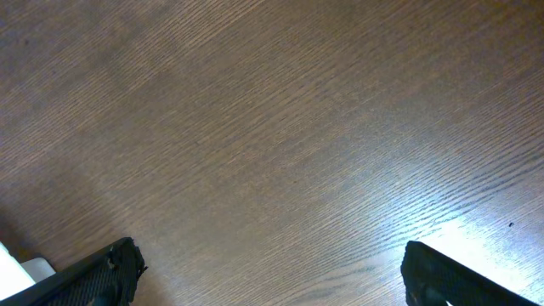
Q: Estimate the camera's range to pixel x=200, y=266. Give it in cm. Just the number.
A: 28.7
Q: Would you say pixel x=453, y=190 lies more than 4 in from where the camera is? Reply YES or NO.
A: YES
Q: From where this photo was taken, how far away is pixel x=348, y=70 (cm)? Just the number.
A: 25.5
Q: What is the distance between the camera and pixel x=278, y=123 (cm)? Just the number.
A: 26.5
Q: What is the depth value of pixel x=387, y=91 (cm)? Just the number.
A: 25.6
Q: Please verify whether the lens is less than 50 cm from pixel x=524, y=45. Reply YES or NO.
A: YES
